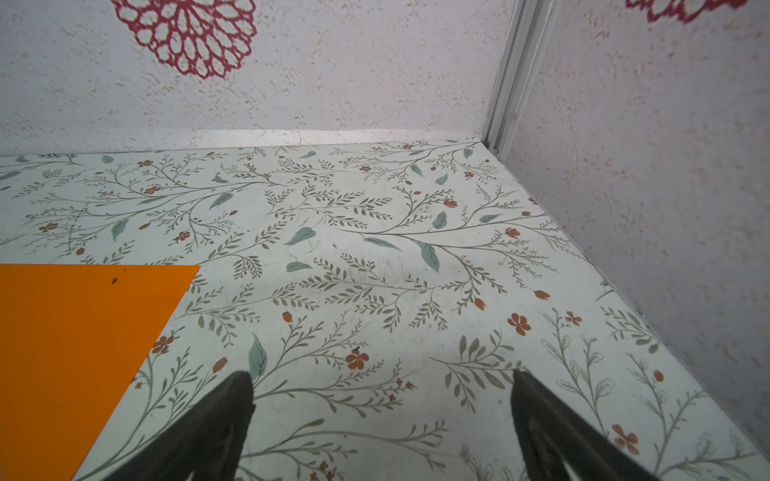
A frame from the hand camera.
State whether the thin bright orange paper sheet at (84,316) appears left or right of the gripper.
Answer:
left
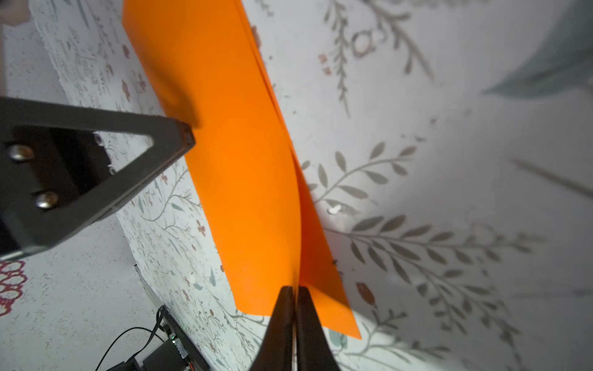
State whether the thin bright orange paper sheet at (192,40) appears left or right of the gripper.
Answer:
left
